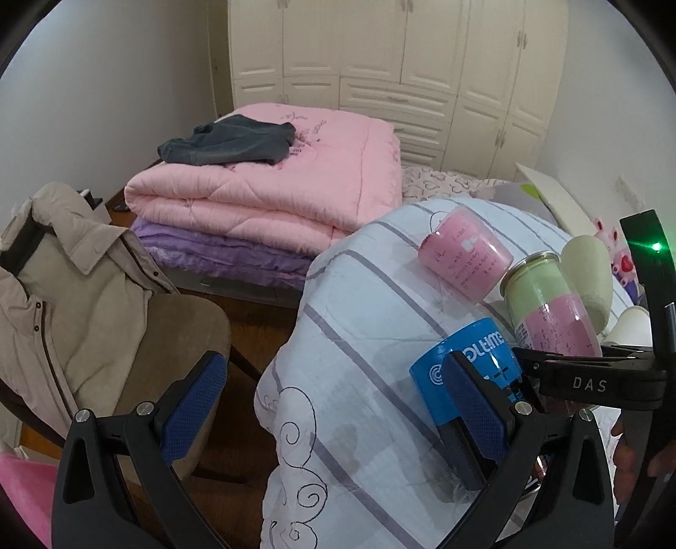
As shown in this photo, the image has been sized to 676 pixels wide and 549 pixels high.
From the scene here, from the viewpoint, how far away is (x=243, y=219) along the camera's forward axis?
0.694m

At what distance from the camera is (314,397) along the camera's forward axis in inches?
6.33

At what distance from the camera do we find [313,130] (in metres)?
0.916

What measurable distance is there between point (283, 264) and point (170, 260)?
0.437m

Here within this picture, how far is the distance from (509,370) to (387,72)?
1820mm

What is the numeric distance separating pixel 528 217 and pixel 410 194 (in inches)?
35.49

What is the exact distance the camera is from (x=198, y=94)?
7.156ft

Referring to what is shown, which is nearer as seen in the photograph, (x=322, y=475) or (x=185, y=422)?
(x=185, y=422)

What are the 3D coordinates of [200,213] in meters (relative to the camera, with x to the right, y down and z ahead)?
(-0.399, -0.195, 0.702)

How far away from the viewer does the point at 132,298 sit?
476 millimetres

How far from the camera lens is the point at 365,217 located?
0.669 meters

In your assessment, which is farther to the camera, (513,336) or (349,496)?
(513,336)

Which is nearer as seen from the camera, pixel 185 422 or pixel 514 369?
pixel 185 422

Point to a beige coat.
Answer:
(72,296)

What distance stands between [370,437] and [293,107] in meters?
1.432

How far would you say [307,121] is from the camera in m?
0.979

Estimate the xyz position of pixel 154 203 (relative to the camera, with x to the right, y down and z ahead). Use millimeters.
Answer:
(-617, -256, 720)

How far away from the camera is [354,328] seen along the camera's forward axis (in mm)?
196
